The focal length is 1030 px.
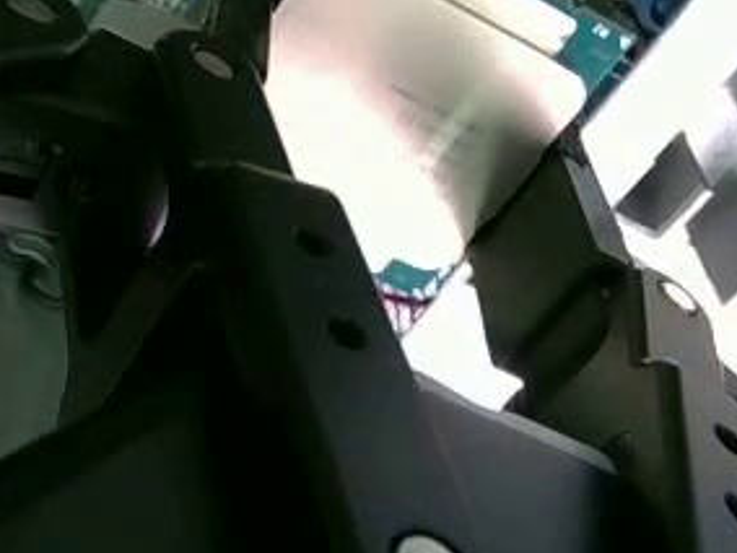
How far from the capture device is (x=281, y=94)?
0.141 meters

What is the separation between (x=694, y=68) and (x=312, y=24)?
87 mm

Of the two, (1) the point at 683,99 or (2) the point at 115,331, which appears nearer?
(2) the point at 115,331

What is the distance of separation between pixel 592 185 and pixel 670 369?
0.143 ft

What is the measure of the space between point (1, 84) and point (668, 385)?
0.072m

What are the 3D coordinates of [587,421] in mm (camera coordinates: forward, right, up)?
(113, 23, -15)

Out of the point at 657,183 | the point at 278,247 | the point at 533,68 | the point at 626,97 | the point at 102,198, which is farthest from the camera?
the point at 657,183

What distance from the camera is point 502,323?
0.142m

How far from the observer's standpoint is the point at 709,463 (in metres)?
0.094

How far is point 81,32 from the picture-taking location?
0.106 m

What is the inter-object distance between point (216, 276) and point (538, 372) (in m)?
0.058

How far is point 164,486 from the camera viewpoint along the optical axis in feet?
0.235

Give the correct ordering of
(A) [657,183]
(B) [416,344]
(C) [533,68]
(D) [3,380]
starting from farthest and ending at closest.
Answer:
(A) [657,183] → (D) [3,380] → (B) [416,344] → (C) [533,68]

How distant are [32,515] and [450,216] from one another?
97 mm

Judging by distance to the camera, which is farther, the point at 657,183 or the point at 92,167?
the point at 657,183

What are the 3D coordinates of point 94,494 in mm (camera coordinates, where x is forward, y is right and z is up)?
(68, -18, -14)

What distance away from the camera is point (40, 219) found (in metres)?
0.107

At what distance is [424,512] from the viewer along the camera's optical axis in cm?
7.0

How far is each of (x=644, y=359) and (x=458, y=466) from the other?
0.031 metres

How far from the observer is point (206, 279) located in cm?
8.8

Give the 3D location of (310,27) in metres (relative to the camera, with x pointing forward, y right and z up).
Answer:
(0.137, -0.008, 0.034)

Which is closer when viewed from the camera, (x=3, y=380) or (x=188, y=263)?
(x=188, y=263)

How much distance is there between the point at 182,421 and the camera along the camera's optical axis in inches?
3.03
